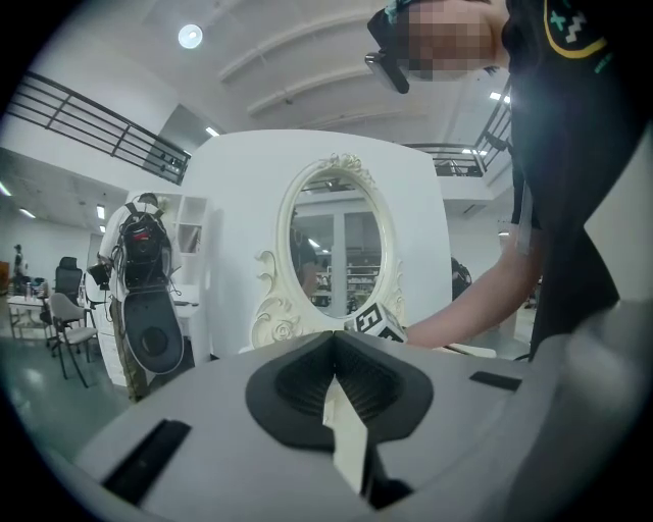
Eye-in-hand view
Question: In this picture, how far from the camera is point [212, 280]?
(a) 1.4 m
(b) 0.4 m
(c) 0.8 m
Answer: (a)

Question: Compute the depth of point [415, 277] in camera coordinates.
(a) 1.6 m
(b) 0.9 m
Answer: (b)

Question: please estimate depth for point [281, 264]
(a) 0.4 m
(b) 0.3 m
Answer: (a)

Question: How far back from the lens is point [250, 227]?
(a) 0.7 m
(b) 4.6 m
(c) 1.3 m
(d) 2.4 m
Answer: (c)

Question: Is point [235, 174] farther from the camera than point [357, 125], or is it the other way around?
(a) point [357, 125]
(b) point [235, 174]
Answer: (a)

Question: Could you estimate how far point [391, 173] is from the camera?
(a) 0.6 m
(b) 1.0 m
Answer: (b)

Question: what's the real distance point [357, 125] to point [281, 264]
(a) 5.7 m
(b) 3.4 m
Answer: (a)

